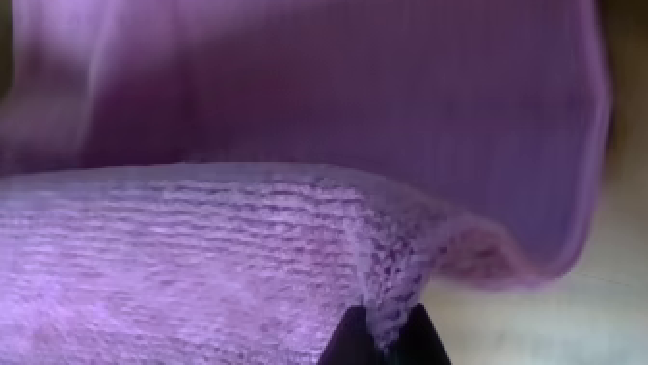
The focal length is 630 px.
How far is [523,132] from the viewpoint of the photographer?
0.17m

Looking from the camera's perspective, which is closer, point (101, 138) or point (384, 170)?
point (384, 170)

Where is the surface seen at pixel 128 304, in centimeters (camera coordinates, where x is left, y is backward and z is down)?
(4.4, -14.8, 2.7)

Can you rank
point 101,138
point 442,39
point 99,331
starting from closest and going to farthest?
1. point 99,331
2. point 442,39
3. point 101,138

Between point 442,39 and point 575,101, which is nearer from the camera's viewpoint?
point 575,101

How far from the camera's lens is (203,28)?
0.769 feet

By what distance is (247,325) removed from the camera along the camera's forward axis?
129 millimetres

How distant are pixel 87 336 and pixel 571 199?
0.13m

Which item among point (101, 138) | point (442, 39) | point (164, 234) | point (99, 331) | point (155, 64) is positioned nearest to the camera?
point (164, 234)

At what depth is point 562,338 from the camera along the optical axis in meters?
0.17

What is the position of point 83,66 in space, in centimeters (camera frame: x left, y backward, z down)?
(10.6, -28.3, -5.2)

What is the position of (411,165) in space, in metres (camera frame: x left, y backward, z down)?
(-0.027, -0.187, -0.005)

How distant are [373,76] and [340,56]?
1.4 cm

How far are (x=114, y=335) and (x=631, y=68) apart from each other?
0.14m

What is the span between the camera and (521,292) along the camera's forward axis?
0.585 ft

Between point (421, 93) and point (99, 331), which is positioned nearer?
point (99, 331)

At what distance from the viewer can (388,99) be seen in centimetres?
19.1

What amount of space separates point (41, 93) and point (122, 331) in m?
0.19

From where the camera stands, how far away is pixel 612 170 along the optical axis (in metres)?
0.16

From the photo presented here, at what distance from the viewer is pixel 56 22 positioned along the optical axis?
0.959 ft

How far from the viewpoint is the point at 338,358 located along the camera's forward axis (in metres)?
0.08

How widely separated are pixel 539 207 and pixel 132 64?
0.17 m
